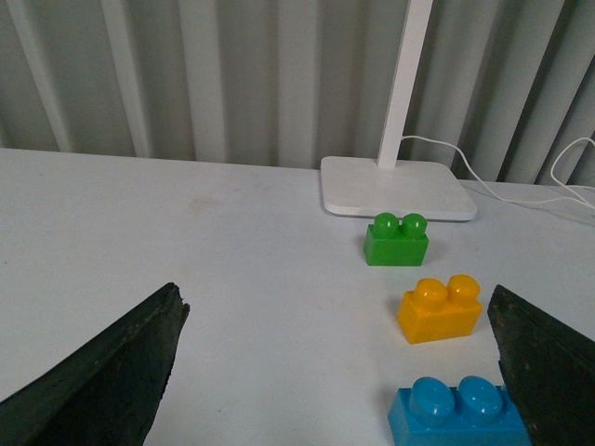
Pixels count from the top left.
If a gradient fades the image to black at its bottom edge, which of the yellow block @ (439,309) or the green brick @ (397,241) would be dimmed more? the yellow block
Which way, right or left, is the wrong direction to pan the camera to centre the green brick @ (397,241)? left
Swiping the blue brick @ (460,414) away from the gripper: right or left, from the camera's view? right
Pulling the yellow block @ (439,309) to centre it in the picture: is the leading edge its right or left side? left
